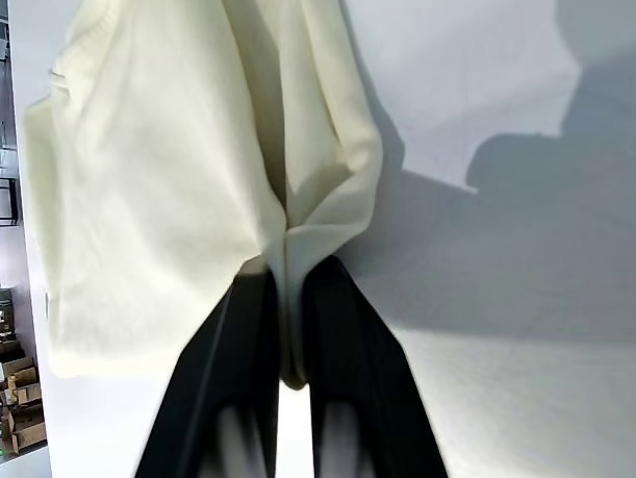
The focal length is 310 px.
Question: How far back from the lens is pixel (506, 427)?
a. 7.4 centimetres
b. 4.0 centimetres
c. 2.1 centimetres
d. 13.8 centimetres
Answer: a

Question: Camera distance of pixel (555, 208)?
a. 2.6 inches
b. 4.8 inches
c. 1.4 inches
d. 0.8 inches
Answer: a

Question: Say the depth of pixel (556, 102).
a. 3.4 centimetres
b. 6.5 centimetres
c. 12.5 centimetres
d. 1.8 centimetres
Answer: b

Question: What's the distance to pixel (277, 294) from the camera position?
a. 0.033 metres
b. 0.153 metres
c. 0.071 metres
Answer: c

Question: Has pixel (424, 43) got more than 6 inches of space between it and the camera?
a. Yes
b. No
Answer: b

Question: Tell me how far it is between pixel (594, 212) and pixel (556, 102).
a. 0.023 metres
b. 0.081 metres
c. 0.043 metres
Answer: a

